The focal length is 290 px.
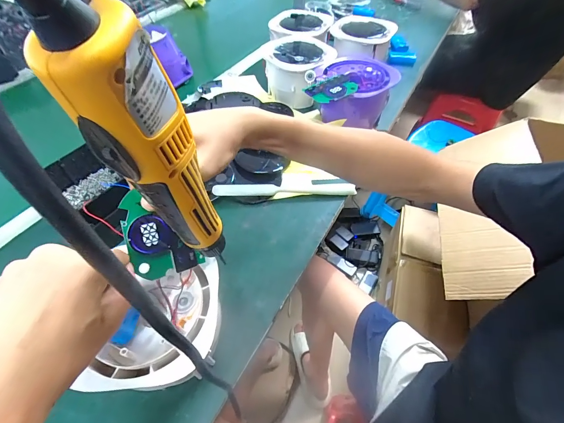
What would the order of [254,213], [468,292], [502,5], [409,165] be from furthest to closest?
1. [502,5]
2. [468,292]
3. [254,213]
4. [409,165]

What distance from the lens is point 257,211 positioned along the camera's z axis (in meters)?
0.475

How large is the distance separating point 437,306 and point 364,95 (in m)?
0.775

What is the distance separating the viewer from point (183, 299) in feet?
0.931

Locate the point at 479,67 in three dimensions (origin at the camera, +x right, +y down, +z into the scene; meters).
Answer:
(0.781, -0.570, 1.159)

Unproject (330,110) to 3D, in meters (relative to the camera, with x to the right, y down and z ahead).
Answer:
(0.094, -0.198, 0.577)

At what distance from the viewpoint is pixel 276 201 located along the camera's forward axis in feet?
1.597

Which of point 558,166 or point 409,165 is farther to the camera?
point 409,165

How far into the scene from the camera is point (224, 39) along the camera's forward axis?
103.6cm

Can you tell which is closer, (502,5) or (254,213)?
(254,213)

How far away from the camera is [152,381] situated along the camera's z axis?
0.793 feet

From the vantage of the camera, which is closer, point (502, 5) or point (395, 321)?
point (395, 321)

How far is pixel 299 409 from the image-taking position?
94.0 cm

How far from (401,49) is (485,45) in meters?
0.580

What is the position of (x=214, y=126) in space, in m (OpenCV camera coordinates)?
(-0.059, -0.075, 0.257)

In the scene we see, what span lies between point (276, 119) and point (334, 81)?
295 mm

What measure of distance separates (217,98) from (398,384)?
2.088 ft

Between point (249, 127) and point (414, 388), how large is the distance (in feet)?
1.559

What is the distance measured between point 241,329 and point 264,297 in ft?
0.162

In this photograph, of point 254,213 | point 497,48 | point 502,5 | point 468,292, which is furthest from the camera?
point 497,48

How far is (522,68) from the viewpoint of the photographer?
45.98 inches

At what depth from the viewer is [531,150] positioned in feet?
2.690

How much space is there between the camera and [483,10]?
963 mm
